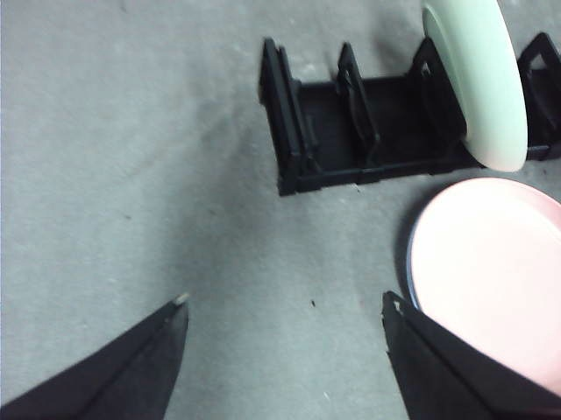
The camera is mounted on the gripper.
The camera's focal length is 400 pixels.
From the viewpoint of this photo, the pink plate seen at (490, 271) is 38.2cm away.
The grey table seen at (114, 175) and the pink plate seen at (490, 271) sit about 36.5cm from each other.
Measured from the camera, the grey table seen at (114, 175) is 37.0cm away.
The picture puts the surface at (33, 197) at a depth of 35.2cm.
Measured from the camera, the closer of the surface at (190, 147) and the surface at (387, 59) is the surface at (190, 147).
Going straight from the surface at (190, 147) to the surface at (6, 260) covers 18.2cm.
The camera is separated from the surface at (362, 269) by 36.9cm.
The real-world distance between the surface at (362, 269) and the surface at (99, 290) is approximately 22.8cm.
